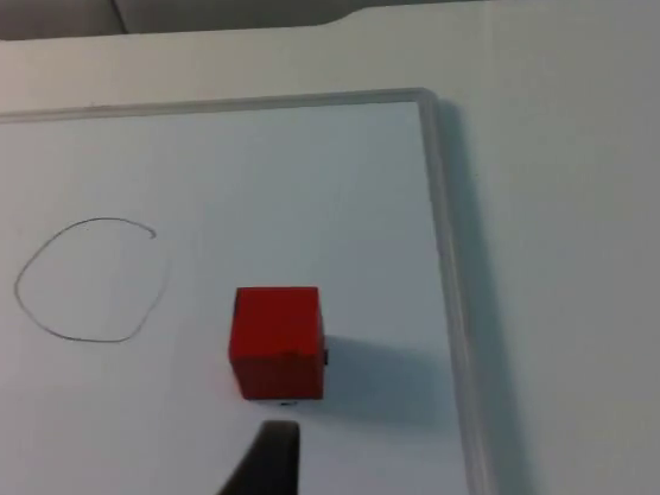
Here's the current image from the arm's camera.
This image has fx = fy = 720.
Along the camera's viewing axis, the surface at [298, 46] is 71 centimetres out.
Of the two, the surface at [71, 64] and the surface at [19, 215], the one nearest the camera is the surface at [19, 215].
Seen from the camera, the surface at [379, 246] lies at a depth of 51 centimetres.
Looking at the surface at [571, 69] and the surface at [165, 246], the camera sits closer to the surface at [165, 246].
